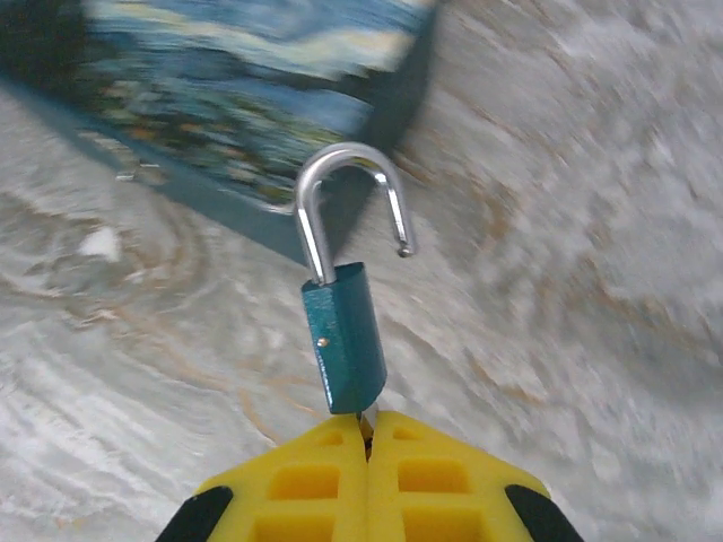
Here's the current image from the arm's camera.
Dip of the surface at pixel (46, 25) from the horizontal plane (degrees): 2
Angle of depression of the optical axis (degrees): 73
